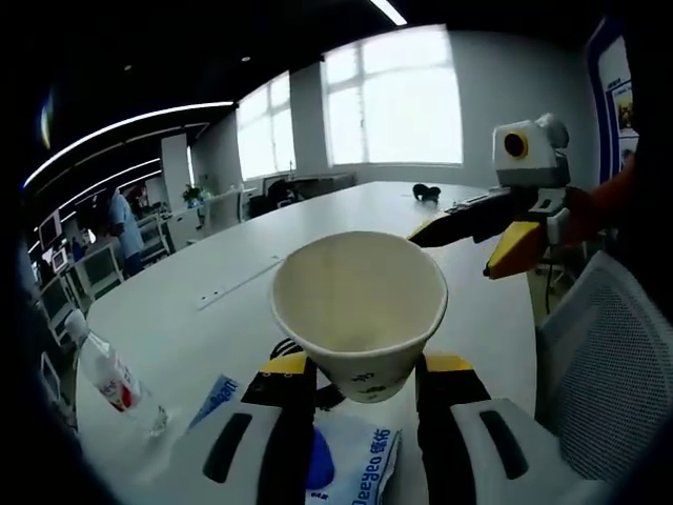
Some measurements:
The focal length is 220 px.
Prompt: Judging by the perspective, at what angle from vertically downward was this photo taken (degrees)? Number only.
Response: 66

